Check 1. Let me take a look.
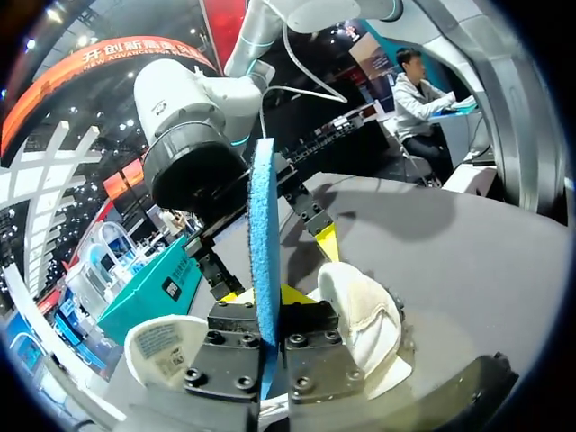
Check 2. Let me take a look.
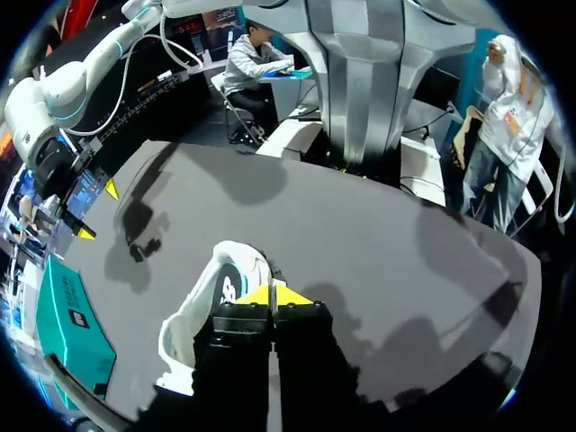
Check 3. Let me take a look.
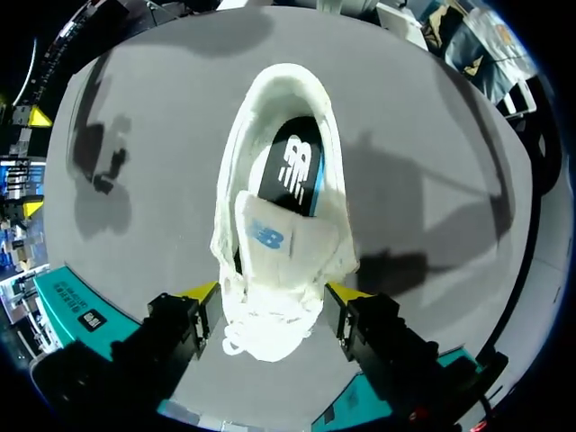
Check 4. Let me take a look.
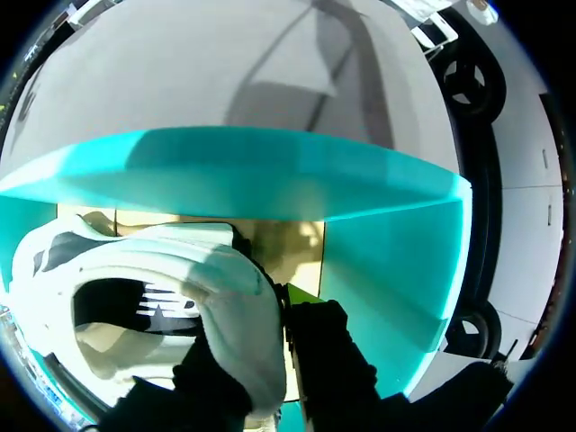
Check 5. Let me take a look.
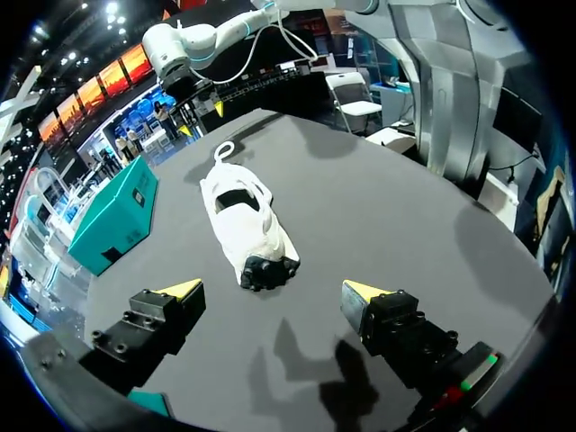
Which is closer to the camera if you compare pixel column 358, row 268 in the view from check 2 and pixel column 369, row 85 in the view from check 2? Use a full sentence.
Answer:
Depth-wise, of pixel column 358, row 268 in the view from check 2 and pixel column 369, row 85 in the view from check 2, the nearer is pixel column 358, row 268 in the view from check 2.
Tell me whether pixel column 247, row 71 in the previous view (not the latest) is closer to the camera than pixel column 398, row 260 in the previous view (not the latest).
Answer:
Nope
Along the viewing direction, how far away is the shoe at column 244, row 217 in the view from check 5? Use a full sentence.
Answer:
The shoe at column 244, row 217 in the view from check 5 lies at roughly 0.19 m from the camera.
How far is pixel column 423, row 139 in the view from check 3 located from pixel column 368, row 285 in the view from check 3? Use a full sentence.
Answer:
Going straight from pixel column 423, row 139 in the view from check 3 to pixel column 368, row 285 in the view from check 3 covers 0.21 m.
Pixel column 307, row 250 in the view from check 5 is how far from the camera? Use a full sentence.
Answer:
In camera coordinates, pixel column 307, row 250 in the view from check 5 has a depth of 0.27 m.
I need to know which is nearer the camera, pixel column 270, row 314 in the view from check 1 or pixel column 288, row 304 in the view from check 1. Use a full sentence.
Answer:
Looking at pixel column 270, row 314 in the view from check 1 and pixel column 288, row 304 in the view from check 1, what sits nearer the lens is pixel column 270, row 314 in the view from check 1.
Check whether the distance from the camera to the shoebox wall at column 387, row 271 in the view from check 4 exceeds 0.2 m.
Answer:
Nope
